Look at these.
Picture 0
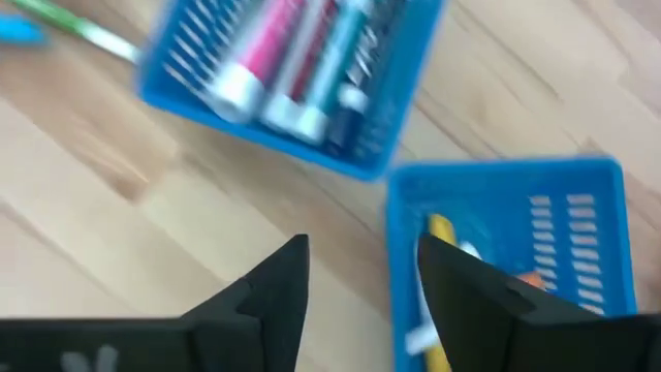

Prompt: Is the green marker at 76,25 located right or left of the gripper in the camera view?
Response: left

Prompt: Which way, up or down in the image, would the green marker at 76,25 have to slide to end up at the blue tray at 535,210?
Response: down

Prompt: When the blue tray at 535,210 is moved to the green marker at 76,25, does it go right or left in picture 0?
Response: left

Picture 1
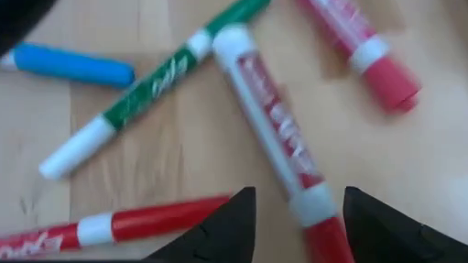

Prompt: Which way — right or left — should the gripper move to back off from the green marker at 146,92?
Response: right

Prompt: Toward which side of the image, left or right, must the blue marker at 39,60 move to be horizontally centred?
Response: right

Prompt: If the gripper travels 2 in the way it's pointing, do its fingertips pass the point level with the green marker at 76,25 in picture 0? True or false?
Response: false

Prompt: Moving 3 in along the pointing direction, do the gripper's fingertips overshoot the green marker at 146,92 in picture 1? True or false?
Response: true

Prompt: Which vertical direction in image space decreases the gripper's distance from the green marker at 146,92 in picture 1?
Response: up

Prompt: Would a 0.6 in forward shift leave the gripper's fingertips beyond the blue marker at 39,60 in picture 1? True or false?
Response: false

